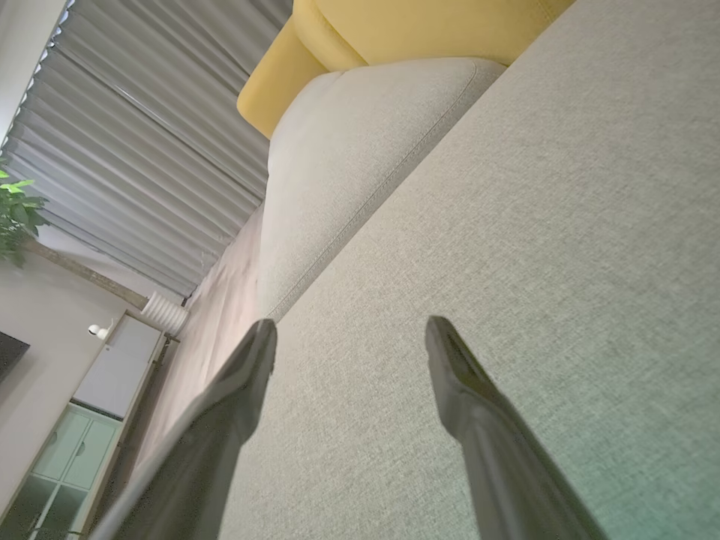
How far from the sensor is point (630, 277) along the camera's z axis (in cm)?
15.0

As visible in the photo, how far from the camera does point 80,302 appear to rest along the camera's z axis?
2.90 metres

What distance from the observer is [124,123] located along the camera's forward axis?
3.19 m

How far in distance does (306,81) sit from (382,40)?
170.6cm

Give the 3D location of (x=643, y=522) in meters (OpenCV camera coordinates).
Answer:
(0.087, 0.076, 0.106)

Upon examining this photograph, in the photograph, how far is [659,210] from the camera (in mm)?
158

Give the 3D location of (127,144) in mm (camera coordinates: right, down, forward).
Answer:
(-2060, -1113, 3255)

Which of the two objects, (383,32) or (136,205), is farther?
(136,205)

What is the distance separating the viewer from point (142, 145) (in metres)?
3.29

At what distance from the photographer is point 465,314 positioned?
201 mm

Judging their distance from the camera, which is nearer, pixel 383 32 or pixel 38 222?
pixel 383 32

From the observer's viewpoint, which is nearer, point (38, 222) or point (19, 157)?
point (38, 222)

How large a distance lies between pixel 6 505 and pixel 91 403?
65.6 centimetres

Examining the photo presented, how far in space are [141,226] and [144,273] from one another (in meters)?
0.51

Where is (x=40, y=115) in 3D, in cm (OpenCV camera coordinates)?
(-268.7, -130.6, 302.9)

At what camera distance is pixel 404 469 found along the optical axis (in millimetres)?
172

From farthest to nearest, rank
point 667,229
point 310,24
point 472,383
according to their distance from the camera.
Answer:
point 310,24
point 667,229
point 472,383

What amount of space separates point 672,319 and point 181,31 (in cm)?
380.0

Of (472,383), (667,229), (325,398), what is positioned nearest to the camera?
(472,383)

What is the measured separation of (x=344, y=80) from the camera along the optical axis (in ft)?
3.99

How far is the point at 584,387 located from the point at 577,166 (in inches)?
4.89

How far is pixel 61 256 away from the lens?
9.866 ft

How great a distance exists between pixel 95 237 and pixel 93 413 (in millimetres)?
2131
